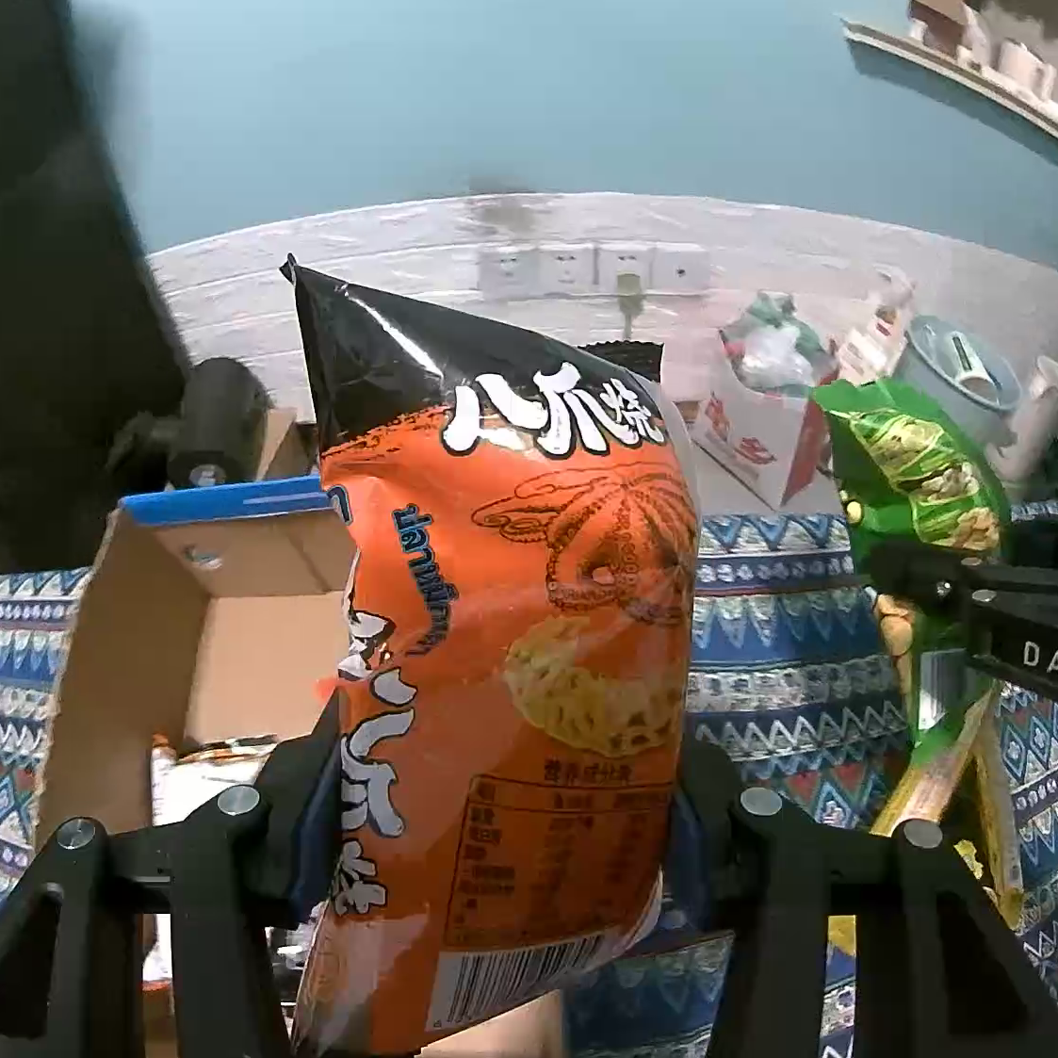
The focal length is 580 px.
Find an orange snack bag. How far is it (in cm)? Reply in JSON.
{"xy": [509, 658], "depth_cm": 8.1}
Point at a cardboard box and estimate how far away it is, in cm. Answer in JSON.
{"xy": [236, 619], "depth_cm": 35.7}
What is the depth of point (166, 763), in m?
0.261
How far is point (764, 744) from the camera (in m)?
0.295
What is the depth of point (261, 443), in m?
0.866
